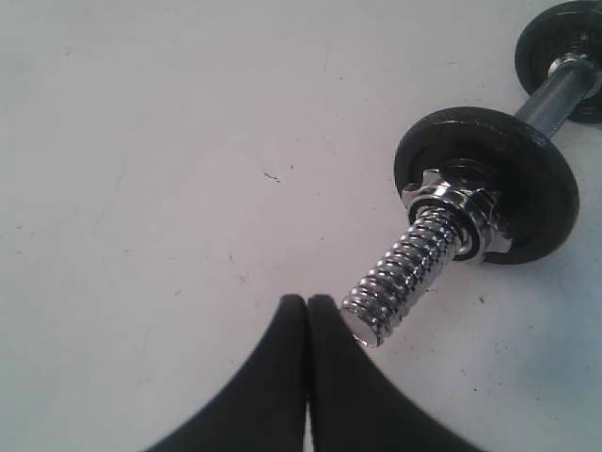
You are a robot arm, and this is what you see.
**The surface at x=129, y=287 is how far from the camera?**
about 24.9 cm

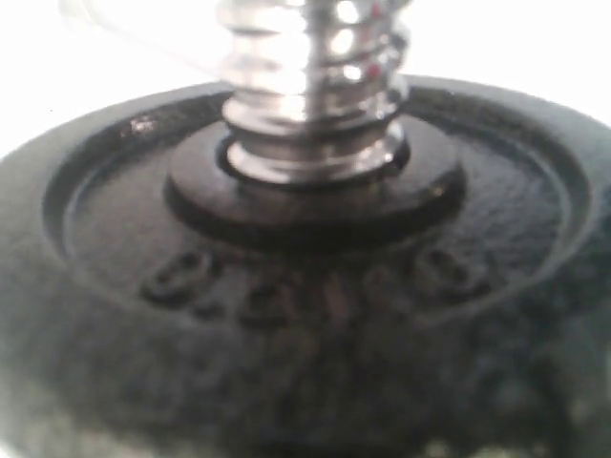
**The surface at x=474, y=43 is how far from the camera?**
about 26.6 cm

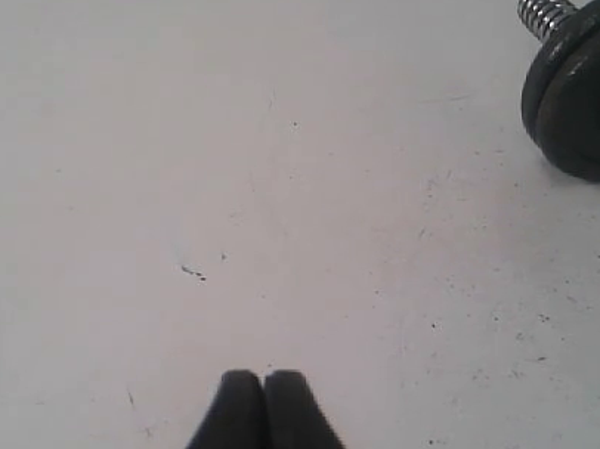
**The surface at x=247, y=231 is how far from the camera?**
about 33.8 cm

